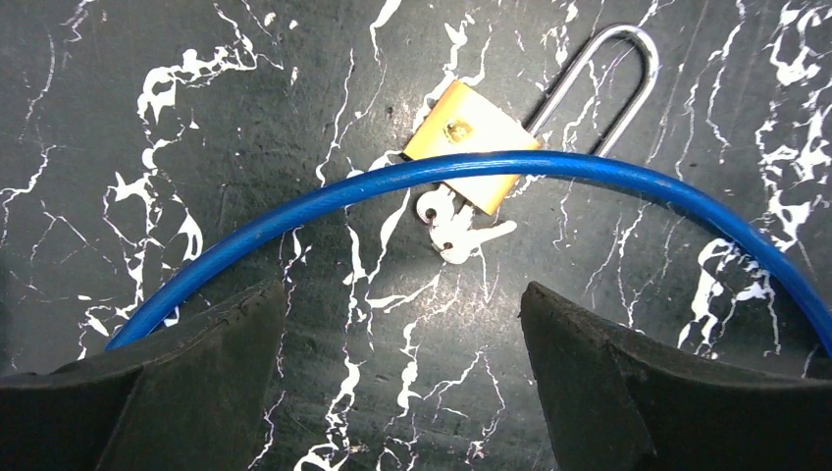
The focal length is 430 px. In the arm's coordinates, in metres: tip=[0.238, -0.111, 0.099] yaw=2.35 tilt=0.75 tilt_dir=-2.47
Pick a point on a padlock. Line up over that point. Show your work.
Padlock: at (466, 127)
Where the gripper would land: (388, 251)
Error right in the image ≈ 0.037 m
Error up in the image ≈ 0.065 m
Image right, in the arm's axes = (cos(yaw), sin(yaw)) = (cos(2.35), sin(2.35)) = (-0.703, 0.711)
Image up, in the arm's axes = (-sin(yaw), cos(yaw)) = (-0.711, -0.703)
Move = error right · image right + error up · image up = 0.037 · (-0.703, 0.711) + 0.065 · (-0.711, -0.703) = (-0.072, -0.019) m
Goal = tip + move = (0.238, -0.111) + (-0.072, -0.019) = (0.166, -0.130) m
Length of the move = √((-0.072)² + (-0.019)²) = 0.074 m
Lined up to begin with (within 0.02 m)? 0.074 ≥ 0.02, so no
